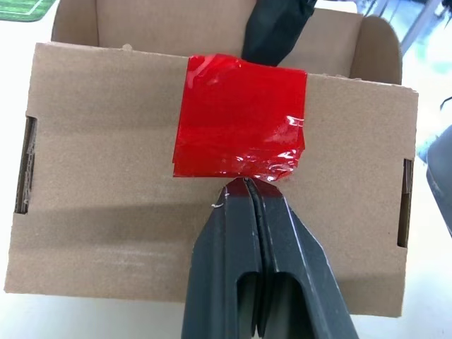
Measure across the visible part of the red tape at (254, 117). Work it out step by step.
Physical size ≈ 4.6 cm
Endpoints: (180, 115), (304, 120)
Size in pixels = √((304 - 180)² + (120 - 115)²) = 124 px
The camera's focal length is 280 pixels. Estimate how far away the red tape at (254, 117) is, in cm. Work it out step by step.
Distance from the camera = focal length · physical size / size in pixels = 280 · 4.6 / 124 = 10.4 cm
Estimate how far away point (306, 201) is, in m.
0.10
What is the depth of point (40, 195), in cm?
9.8
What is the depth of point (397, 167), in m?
0.11
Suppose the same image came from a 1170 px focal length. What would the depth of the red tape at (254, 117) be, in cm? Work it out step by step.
Distance from the camera = focal length · physical size / size in pixels = 1170 · 4.6 / 124 = 43.4 cm
